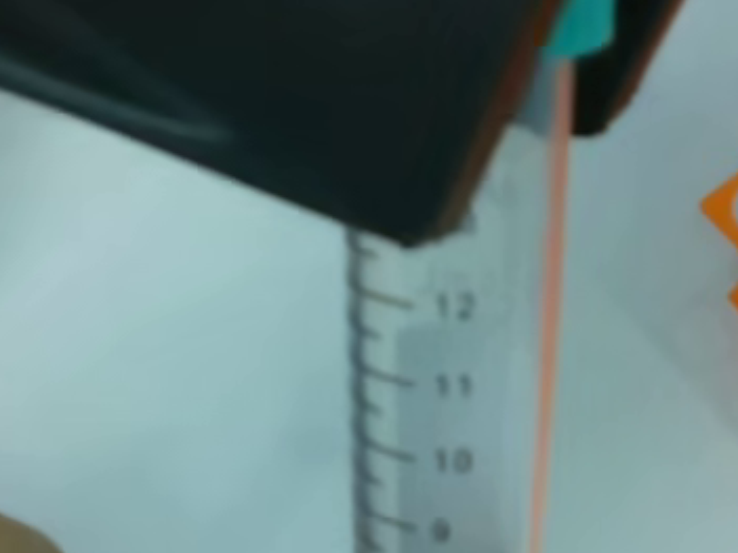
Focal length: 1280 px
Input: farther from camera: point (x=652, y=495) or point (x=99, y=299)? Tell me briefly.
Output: Point (x=99, y=299) is the more distant one.
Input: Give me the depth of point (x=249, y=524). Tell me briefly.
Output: Approximately 379mm.
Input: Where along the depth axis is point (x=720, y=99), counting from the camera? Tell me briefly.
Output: 389mm, roughly.
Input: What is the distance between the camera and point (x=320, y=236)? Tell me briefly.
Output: 416mm from the camera.
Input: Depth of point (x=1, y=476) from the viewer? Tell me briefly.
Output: I'd estimate 419mm.
